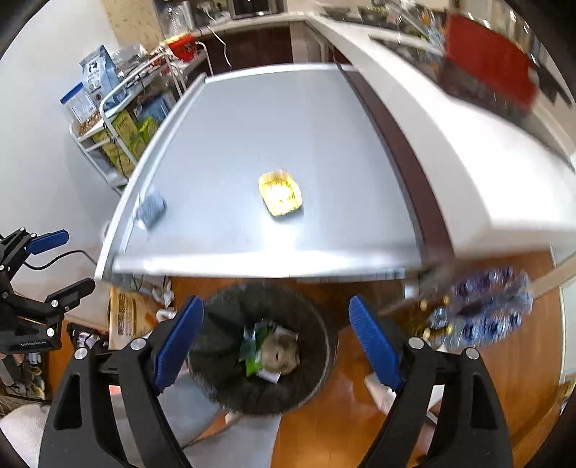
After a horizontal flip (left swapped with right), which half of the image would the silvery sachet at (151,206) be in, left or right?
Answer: Right.
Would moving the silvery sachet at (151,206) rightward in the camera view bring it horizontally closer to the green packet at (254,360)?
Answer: Yes.
